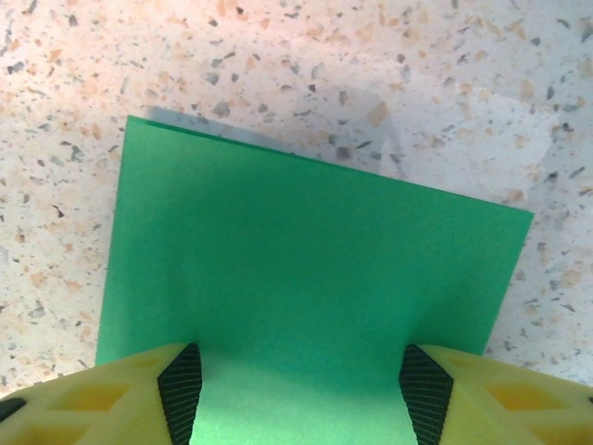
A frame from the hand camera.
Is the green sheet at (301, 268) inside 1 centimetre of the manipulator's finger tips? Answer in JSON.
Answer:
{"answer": false}
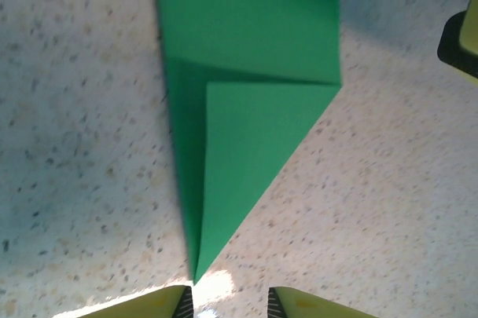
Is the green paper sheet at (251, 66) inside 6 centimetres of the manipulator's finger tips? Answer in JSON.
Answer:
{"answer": false}
